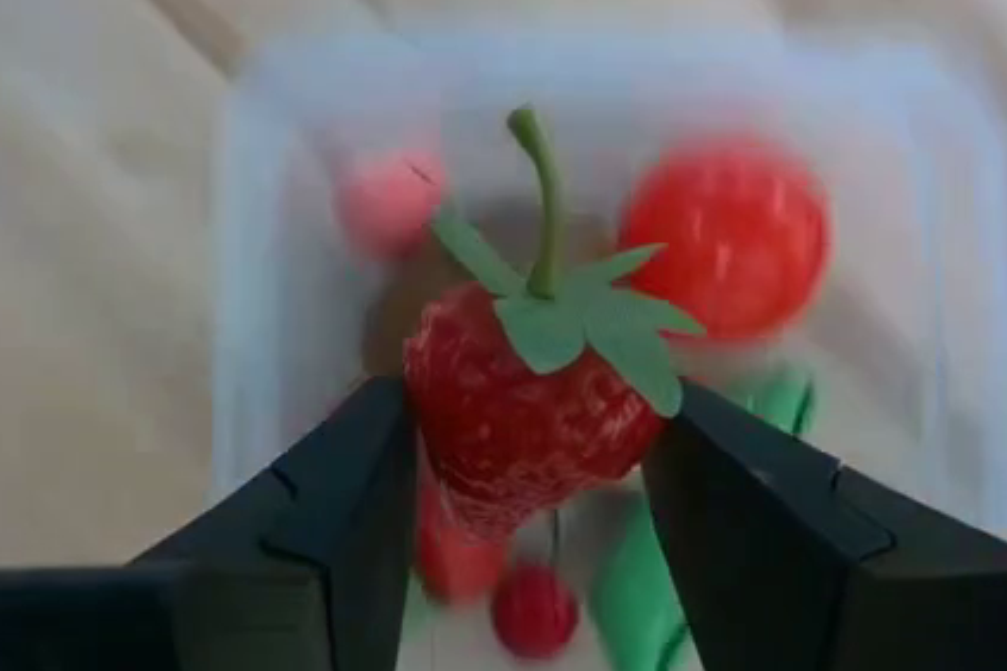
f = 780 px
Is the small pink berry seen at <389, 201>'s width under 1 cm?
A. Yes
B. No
B
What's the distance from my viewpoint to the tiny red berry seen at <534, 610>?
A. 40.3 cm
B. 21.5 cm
B
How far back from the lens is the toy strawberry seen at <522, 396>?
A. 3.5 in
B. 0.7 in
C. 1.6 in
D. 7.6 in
A
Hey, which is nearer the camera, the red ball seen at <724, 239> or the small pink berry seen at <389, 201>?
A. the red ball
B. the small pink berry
A
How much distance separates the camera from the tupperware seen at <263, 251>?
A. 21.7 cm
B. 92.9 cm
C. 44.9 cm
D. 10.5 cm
A
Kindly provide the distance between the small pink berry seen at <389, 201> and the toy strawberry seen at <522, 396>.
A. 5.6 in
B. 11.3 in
A
